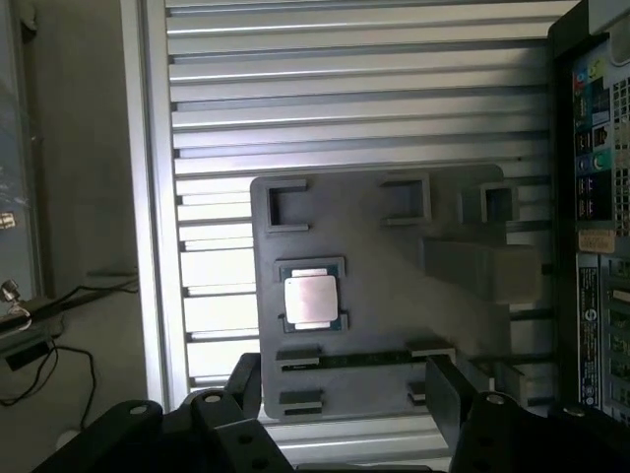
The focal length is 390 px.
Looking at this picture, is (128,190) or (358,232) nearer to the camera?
(358,232)

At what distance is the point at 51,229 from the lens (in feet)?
3.717

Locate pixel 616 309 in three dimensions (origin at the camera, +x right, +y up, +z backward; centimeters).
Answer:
(23.5, -5.4, -29.8)

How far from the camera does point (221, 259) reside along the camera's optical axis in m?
0.329

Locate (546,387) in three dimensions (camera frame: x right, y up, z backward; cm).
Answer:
(20.5, -12.9, -33.7)

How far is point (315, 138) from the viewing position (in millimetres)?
328

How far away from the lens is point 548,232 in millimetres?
336

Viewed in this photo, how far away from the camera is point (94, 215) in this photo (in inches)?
44.57

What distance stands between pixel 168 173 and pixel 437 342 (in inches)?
10.58

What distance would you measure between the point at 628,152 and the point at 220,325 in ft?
1.088

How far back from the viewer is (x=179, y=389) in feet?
1.085

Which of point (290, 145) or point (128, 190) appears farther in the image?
point (128, 190)

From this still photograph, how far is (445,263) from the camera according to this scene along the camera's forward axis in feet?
0.877

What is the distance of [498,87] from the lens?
32.9 cm

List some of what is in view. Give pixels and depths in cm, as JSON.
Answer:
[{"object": "long green memory stick", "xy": [354, 362], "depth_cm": 31.1}, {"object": "tall grey post", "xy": [482, 267], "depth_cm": 19.8}, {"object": "grey fixture plate", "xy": [394, 306], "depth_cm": 32.8}, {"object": "cpu", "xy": [310, 297], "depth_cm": 31.0}]

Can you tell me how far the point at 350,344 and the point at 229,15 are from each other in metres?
0.296

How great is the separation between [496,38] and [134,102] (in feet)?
1.021

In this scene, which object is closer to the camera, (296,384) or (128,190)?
(296,384)
